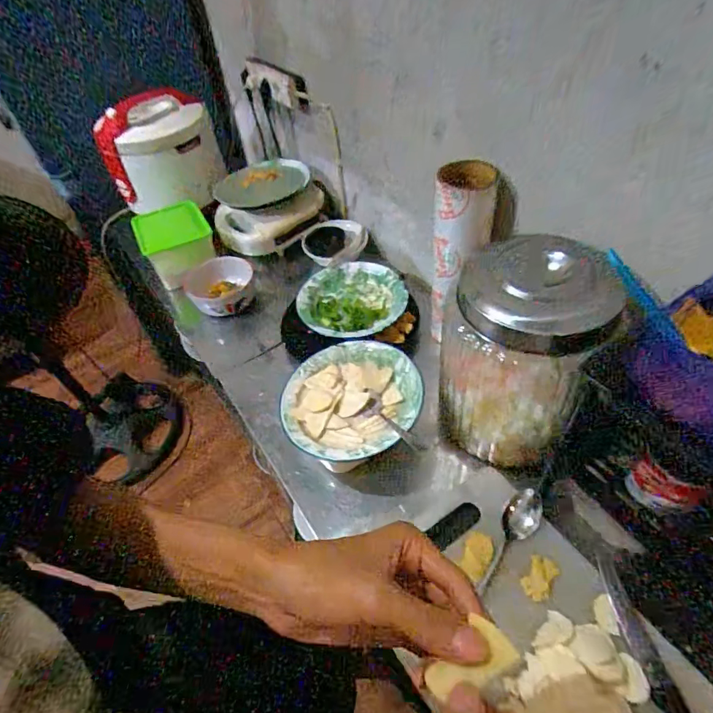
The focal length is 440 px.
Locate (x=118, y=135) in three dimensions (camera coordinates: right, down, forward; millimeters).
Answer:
(-556, -515, 1029)

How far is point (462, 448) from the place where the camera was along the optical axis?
687 mm

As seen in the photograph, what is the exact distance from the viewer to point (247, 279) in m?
0.982

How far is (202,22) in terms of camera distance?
3.395 feet

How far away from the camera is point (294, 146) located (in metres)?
1.126

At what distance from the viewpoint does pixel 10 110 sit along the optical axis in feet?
3.424

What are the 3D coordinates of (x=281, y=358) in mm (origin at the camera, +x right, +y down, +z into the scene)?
(-150, 4, 878)

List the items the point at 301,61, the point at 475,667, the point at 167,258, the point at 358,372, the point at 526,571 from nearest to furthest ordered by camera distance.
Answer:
the point at 475,667
the point at 526,571
the point at 358,372
the point at 301,61
the point at 167,258

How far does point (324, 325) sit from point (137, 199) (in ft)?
2.085

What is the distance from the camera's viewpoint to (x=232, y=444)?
2.914ft

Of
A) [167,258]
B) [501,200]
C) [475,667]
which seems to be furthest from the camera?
[167,258]

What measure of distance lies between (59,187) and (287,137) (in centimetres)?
60.9

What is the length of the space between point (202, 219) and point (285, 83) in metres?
0.351

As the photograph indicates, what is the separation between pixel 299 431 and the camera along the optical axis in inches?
25.70

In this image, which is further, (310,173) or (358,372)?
(310,173)

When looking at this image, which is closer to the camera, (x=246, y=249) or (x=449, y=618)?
(x=449, y=618)

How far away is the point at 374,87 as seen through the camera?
0.760 metres

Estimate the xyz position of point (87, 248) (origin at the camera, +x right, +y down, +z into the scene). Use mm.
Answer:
(-706, -282, 1157)

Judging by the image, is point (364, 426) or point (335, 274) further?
point (335, 274)

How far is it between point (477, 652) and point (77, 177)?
132.7 cm

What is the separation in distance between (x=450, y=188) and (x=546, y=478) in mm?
420

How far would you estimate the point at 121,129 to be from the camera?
101.5 cm

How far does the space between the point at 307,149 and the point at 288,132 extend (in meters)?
0.075
